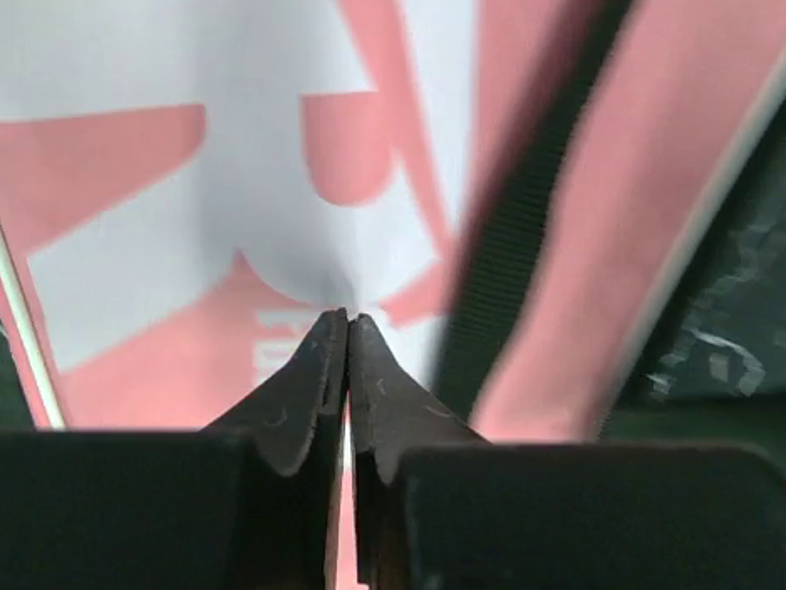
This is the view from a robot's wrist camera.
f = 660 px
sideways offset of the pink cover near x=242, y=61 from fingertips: Left by 2.1 cm.
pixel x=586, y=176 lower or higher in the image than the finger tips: Higher.
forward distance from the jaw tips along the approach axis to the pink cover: 3.2 cm.
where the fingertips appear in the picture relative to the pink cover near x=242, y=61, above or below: Below.
